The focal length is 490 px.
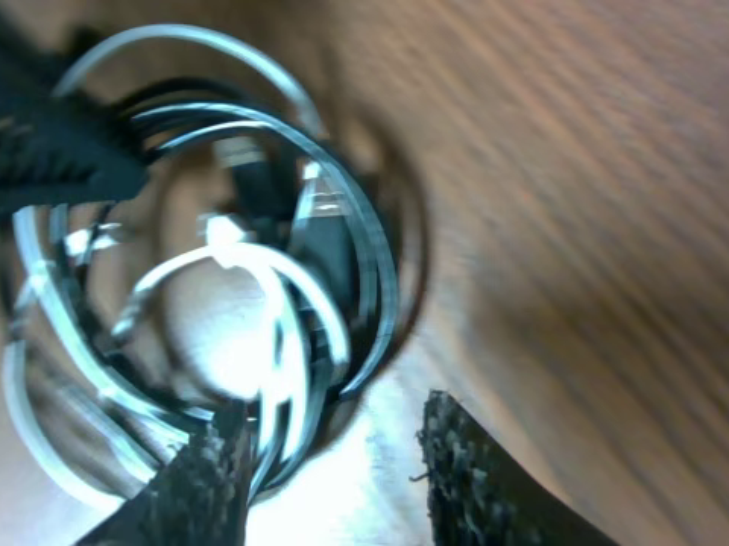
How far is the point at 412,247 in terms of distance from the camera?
0.499 ft

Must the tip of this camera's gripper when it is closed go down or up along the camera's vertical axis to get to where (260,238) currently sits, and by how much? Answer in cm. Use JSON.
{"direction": "up", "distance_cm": 4.5}

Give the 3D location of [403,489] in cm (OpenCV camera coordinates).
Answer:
(1.1, 6.6, 15.1)

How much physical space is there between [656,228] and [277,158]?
0.362 feet

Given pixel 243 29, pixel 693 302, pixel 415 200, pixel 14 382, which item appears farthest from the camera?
pixel 14 382

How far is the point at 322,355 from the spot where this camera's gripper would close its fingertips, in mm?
50

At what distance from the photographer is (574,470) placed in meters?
0.14

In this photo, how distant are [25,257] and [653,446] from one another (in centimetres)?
24.2

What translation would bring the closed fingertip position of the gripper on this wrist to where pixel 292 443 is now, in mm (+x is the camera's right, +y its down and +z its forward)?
(-13, 15, 48)

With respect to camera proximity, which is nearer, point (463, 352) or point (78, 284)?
point (463, 352)

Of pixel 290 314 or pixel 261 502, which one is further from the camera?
pixel 261 502

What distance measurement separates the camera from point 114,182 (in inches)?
5.60

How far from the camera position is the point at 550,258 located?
140mm

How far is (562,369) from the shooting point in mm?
138

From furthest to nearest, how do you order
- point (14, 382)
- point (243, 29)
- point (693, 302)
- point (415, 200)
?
point (14, 382), point (243, 29), point (415, 200), point (693, 302)

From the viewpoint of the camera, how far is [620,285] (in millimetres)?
135

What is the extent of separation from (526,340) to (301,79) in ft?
0.36

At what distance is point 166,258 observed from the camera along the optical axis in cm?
18.2

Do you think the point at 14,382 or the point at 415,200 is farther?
the point at 14,382

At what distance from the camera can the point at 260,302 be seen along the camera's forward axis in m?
0.17

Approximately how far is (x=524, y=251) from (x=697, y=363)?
0.05 metres

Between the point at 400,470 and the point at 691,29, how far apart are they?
14.4cm

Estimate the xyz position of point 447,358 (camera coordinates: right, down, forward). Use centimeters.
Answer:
(2.4, 2.5, 14.8)

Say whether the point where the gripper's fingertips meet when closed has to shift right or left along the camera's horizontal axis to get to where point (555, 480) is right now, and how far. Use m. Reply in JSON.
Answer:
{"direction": "right", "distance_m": 0.060}

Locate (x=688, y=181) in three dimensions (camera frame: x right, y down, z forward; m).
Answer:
(0.081, -0.023, 0.130)

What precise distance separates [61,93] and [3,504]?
0.19 metres

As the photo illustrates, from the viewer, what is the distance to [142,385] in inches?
6.86
